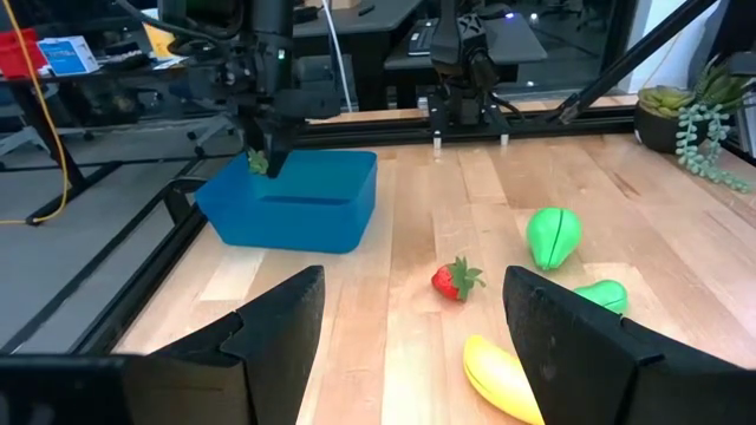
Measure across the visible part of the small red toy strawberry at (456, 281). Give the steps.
True span ≈ 3.7 cm
Opposite edges: (441, 293), (474, 268)
Apparent span = √((474 − 441)² + (293 − 268)²) = 41 px
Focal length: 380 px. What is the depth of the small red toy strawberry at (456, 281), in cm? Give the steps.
Depth = focal length × true span / apparent span = 380 × 3.7 / 41 = 34.3 cm
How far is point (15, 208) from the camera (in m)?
2.251
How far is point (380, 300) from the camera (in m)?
0.354
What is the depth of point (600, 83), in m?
0.569
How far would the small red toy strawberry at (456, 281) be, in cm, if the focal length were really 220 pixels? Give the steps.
Depth = focal length × true span / apparent span = 220 × 3.7 / 41 = 19.9 cm
